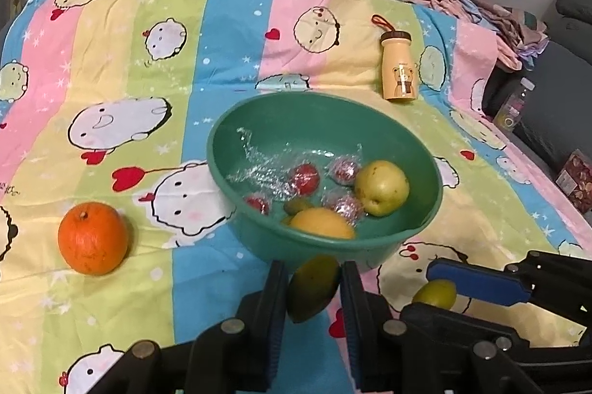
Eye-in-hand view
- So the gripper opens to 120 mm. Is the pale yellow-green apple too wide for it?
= No.
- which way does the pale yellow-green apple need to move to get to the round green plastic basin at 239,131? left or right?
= left
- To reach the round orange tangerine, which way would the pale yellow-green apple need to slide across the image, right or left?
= left
